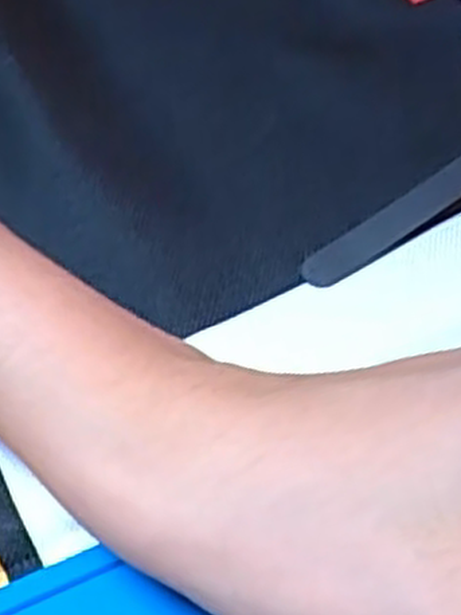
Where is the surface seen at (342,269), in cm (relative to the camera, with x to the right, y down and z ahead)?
(2.7, -0.9, 24.0)

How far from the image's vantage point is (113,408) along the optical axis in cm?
16.5

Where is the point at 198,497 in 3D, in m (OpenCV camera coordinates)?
(-0.005, 0.030, 0.156)

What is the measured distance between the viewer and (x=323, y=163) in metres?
0.265

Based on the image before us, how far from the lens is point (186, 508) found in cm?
15.6

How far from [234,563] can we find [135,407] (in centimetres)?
3.1

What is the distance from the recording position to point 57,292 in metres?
0.182

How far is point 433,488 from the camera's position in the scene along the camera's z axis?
0.477ft

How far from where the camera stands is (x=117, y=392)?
0.166 m

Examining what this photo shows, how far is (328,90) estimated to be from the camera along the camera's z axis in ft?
0.925

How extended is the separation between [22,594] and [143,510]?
51 millimetres

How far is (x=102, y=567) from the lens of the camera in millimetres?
197

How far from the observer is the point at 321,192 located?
257 mm

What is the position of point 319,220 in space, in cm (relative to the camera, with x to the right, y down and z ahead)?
(2.2, -2.1, 25.1)
